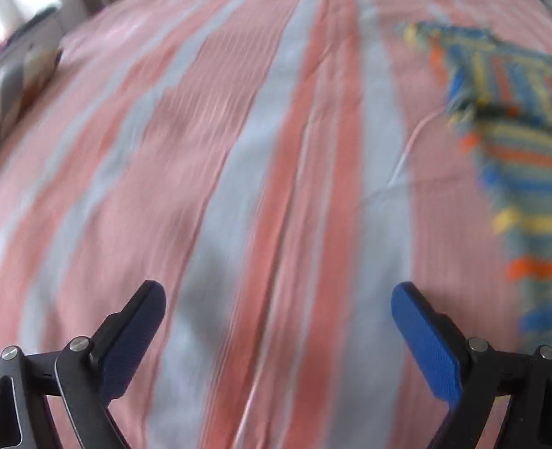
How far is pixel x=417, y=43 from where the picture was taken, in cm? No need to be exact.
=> 21 centimeters
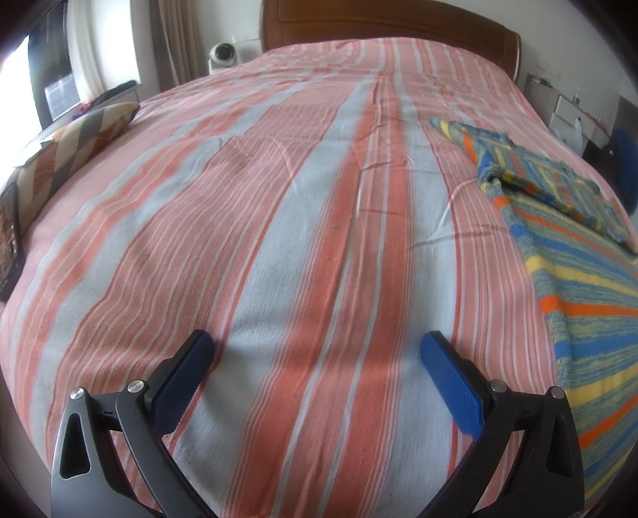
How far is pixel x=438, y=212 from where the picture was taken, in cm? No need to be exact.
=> 14 centimeters
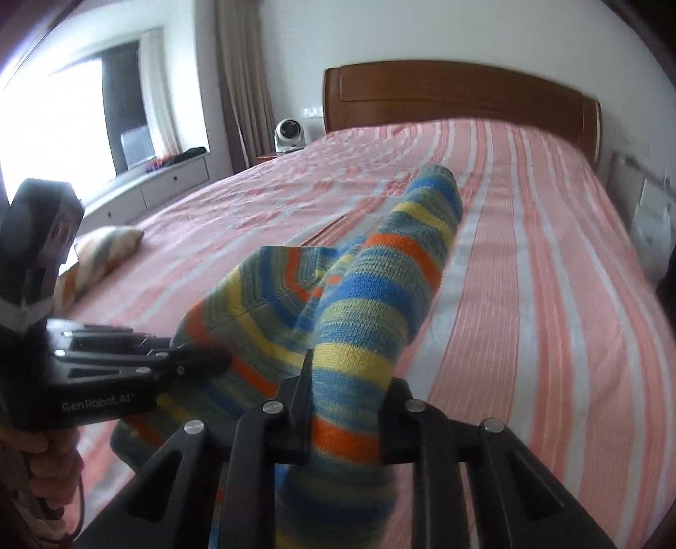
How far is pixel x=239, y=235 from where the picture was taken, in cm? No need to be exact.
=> 47 centimeters
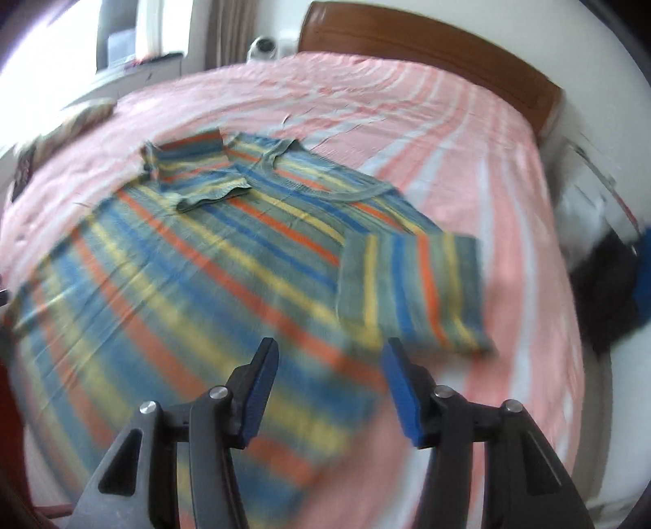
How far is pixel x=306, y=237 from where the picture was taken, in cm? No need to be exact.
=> 24 centimeters
